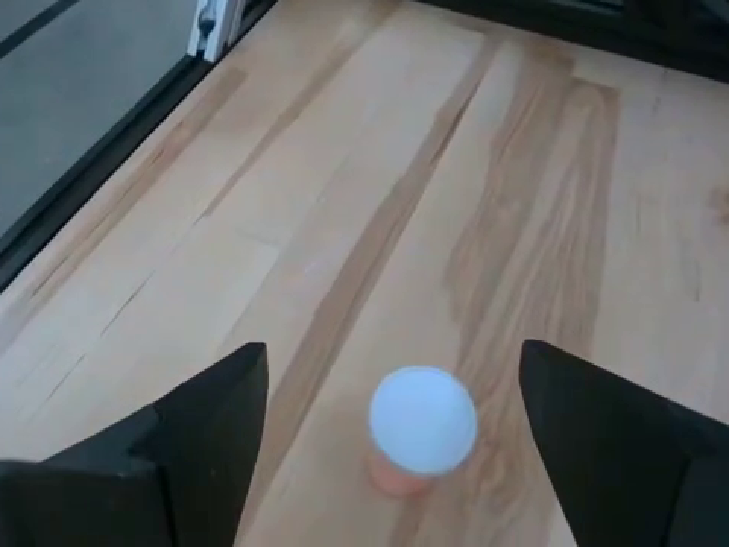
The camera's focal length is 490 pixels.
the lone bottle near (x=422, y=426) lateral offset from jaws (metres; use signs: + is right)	+0.011
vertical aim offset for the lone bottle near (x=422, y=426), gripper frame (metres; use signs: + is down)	+0.019
